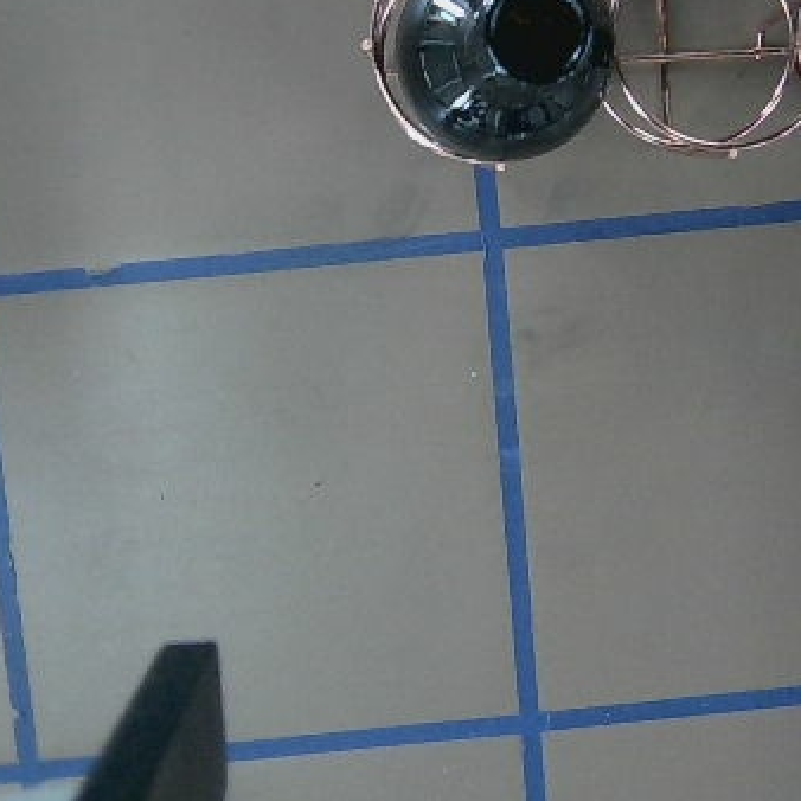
The left-right offset of the bottle seen at (505, 34) with respect to the end effector is 0.3 cm left.
The bottle seen at (505, 34) lies at roughly 25.7 cm from the camera.
